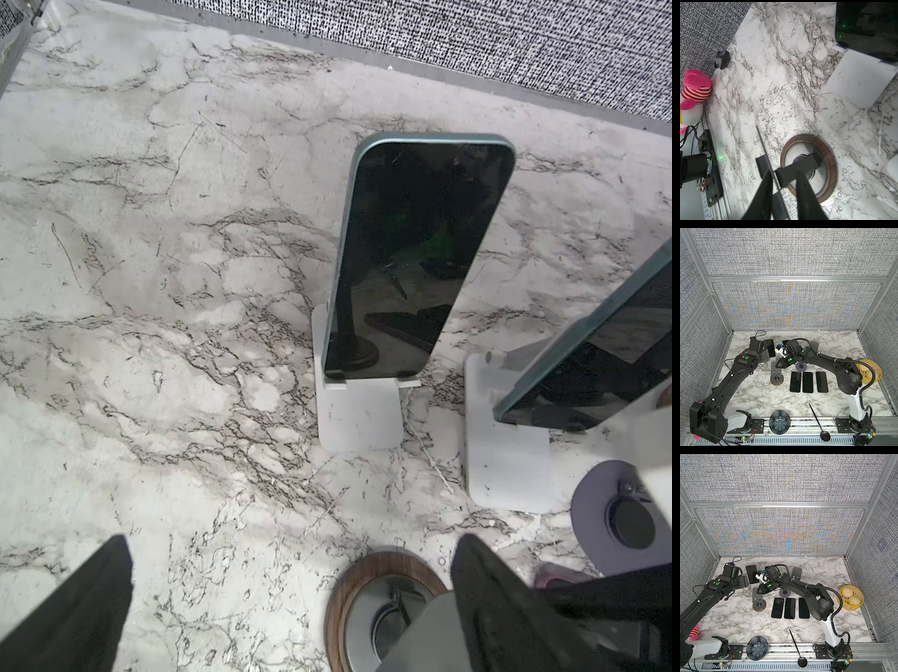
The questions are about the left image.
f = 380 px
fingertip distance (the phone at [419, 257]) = 5.8 inches
